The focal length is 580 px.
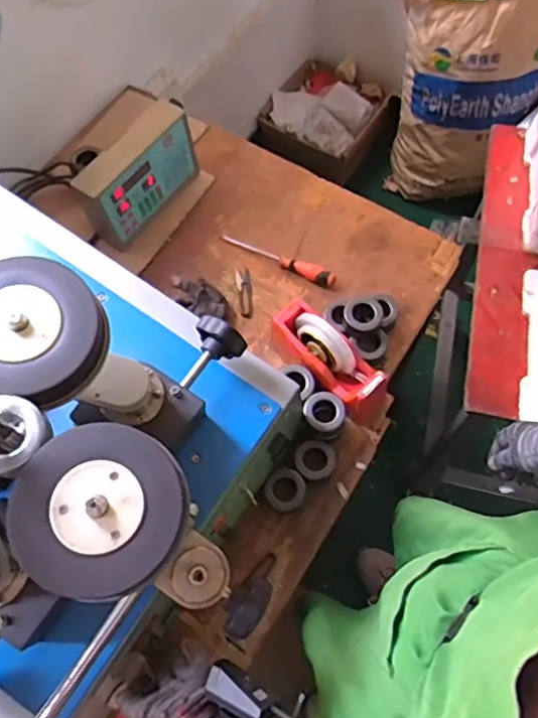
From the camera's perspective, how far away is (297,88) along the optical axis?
1.794 m

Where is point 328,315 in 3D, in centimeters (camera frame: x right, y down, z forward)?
(10.0, -7.2, 95.9)

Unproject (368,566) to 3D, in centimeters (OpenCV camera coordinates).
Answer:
(23.4, 48.9, 137.3)

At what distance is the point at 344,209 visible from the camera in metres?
1.052

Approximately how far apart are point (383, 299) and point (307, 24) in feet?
3.763

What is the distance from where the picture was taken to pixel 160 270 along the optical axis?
3.392ft

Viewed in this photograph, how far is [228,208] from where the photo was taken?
1.054 metres

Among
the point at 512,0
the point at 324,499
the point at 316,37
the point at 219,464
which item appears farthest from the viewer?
the point at 316,37

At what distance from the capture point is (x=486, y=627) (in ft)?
1.230

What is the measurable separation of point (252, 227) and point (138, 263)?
21.2 cm

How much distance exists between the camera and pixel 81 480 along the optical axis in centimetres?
46.3

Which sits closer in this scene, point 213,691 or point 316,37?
point 213,691

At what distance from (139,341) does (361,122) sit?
1245 mm

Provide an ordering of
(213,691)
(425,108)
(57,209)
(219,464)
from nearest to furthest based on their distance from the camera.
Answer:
(213,691)
(219,464)
(57,209)
(425,108)

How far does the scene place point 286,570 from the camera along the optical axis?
0.825 m

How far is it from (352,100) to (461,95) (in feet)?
1.284

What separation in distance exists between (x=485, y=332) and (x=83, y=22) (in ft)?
2.935

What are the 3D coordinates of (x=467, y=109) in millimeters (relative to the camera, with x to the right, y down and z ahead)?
(499, -627, 1436)

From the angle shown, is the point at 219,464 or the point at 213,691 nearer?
the point at 213,691

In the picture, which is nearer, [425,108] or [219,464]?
[219,464]

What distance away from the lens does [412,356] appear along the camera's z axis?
5.106 ft

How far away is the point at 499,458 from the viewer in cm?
71.7

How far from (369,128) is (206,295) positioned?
3.345 feet
